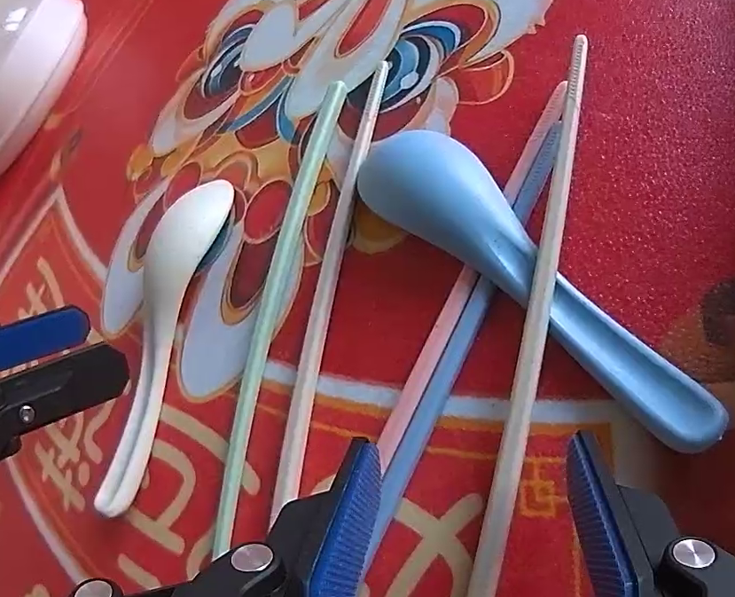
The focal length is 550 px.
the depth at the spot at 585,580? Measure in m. approximately 0.122 metres
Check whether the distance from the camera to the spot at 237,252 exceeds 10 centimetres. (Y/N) Y
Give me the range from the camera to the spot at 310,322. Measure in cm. approximately 18.4 centimetres
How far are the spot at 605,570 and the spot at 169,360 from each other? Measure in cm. approximately 19.1 centimetres
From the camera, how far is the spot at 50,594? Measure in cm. approximately 22.2 centimetres
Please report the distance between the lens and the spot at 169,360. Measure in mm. approximately 220 millimetres
